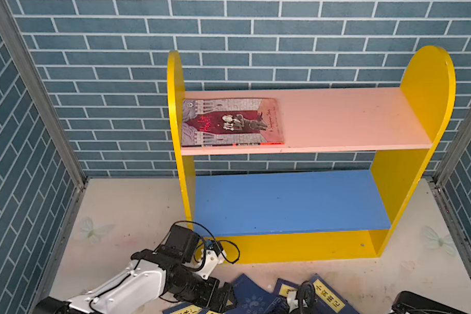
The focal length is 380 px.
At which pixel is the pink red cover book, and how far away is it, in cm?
(208, 121), 76.4 cm
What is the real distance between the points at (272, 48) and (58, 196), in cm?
77.3
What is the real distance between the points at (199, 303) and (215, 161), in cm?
57.4
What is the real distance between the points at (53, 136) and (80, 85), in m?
0.200
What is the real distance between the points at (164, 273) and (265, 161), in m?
0.691
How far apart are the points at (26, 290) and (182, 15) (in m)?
0.795
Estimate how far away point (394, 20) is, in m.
0.898
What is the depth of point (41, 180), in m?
1.073
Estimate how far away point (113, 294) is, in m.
0.538
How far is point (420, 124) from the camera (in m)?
0.783
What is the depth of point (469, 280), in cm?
101.5
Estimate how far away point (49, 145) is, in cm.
112.0
